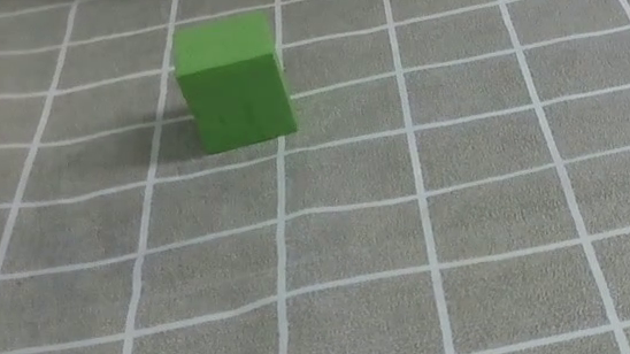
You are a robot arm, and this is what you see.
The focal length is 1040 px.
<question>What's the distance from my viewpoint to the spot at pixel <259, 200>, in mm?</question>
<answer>378 mm</answer>
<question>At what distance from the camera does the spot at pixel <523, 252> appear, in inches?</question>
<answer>12.7 in</answer>
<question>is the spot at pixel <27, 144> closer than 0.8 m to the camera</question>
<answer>yes</answer>
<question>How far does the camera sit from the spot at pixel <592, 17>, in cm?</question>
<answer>42.7 cm</answer>
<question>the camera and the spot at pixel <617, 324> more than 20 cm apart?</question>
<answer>yes</answer>
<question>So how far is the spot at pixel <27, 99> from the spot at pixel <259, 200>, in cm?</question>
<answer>14.7 cm</answer>
